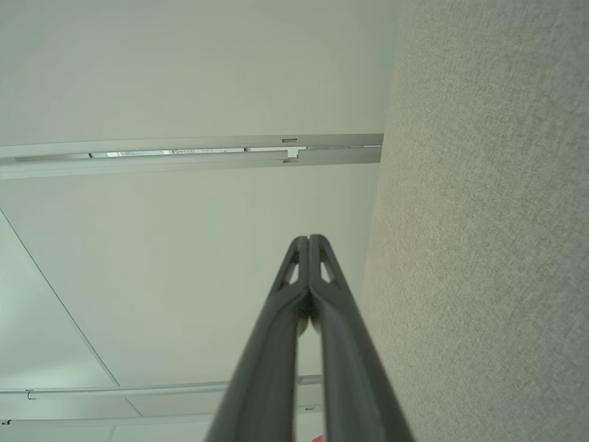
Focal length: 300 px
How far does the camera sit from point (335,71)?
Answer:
25.2 inches
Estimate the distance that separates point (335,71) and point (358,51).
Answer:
2.3 inches
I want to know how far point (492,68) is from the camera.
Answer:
7.1 inches
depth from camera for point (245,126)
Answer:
27.5 inches
